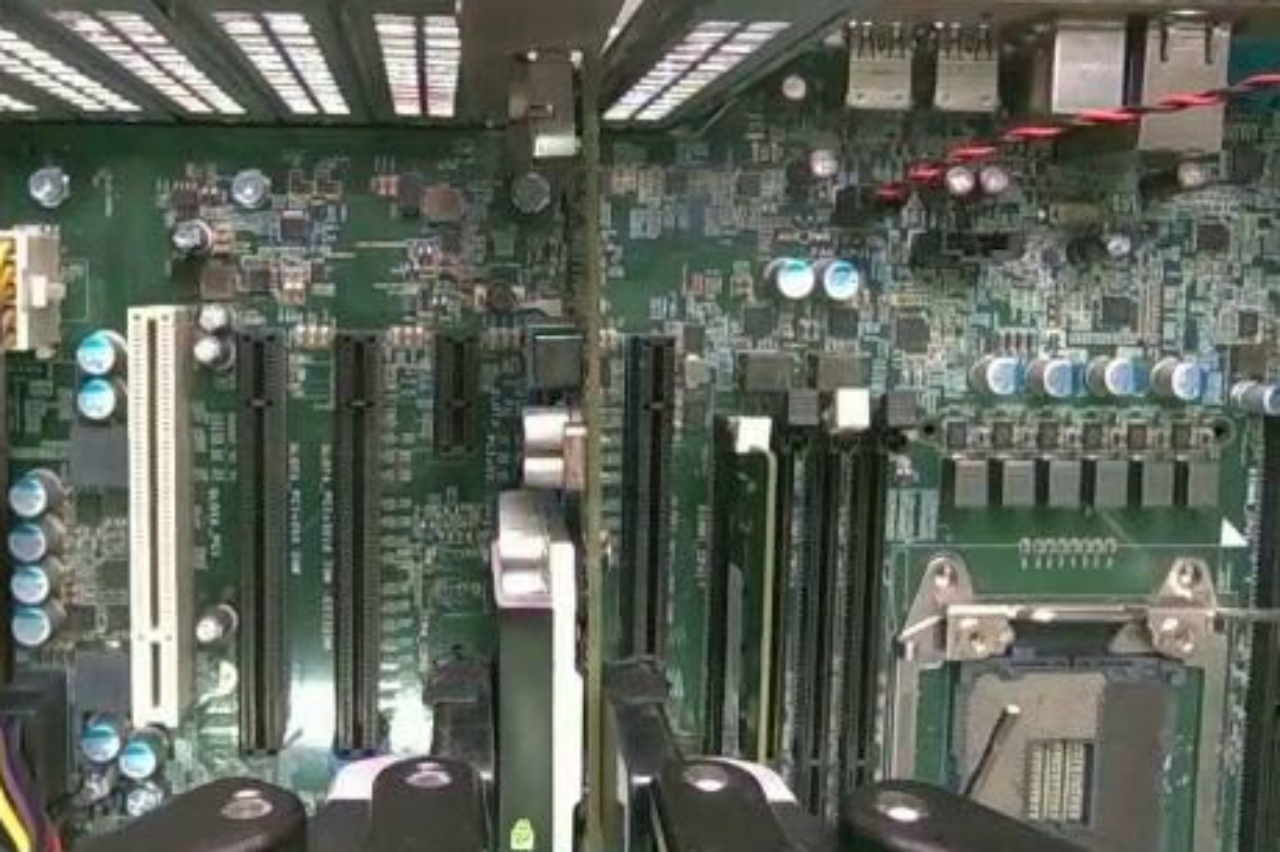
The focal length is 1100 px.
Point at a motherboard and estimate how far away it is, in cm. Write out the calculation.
Pixel: (937, 417)
Endpoints: (7, 413), (1265, 489)
Size in the image = √((1265 − 7)² + (489 − 413)²) = 1260 px
Real size ≈ 27.6 cm
Depth = focal length × real size ÷ size in the image = 1100 × 27.6 ÷ 1260 = 24.1 cm
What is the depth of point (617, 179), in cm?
23.2
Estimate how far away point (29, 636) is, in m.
0.227
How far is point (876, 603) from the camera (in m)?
0.238
